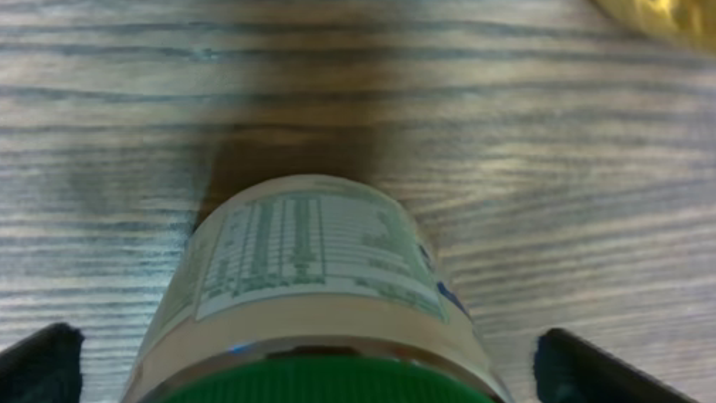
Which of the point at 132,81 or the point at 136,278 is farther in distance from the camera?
the point at 136,278

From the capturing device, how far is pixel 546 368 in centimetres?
9.6

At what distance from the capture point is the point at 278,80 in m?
0.102

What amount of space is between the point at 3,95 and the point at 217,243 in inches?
2.37

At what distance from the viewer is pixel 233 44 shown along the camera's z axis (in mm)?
97

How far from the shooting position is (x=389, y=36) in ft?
0.330

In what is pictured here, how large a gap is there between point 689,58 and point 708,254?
0.192 feet

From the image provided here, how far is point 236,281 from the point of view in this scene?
7.5cm

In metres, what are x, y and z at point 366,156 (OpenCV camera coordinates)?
(0.002, -0.011, 0.112)

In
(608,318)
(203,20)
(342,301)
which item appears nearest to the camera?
(342,301)

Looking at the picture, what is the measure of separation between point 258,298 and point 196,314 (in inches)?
0.42

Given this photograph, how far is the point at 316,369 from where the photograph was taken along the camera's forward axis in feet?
0.189

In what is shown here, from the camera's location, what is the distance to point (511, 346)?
0.144 m

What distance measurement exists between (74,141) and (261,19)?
0.052 meters

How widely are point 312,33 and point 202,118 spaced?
3.2 centimetres

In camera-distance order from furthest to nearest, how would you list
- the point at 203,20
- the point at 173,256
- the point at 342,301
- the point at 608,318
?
1. the point at 608,318
2. the point at 173,256
3. the point at 203,20
4. the point at 342,301

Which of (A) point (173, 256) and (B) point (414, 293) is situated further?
(A) point (173, 256)

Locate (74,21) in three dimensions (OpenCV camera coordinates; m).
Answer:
(-0.060, -0.038, 0.091)

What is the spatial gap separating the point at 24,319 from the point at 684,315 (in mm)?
190

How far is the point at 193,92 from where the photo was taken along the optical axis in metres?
0.100

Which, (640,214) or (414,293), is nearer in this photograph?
(414,293)

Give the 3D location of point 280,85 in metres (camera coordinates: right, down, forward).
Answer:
(-0.018, -0.026, 0.102)

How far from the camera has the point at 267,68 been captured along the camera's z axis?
100 millimetres
